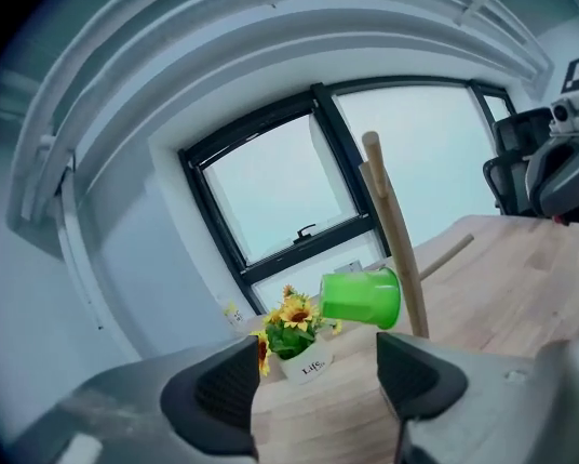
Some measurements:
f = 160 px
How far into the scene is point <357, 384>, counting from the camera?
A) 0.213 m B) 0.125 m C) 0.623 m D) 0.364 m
A) 0.213 m
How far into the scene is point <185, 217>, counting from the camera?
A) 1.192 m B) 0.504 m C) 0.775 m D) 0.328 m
C) 0.775 m
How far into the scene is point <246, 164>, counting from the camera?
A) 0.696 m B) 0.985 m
B) 0.985 m
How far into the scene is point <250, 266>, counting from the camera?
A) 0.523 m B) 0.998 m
B) 0.998 m
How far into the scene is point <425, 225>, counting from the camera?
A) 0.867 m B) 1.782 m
A) 0.867 m
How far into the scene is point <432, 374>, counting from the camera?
0.029 m.
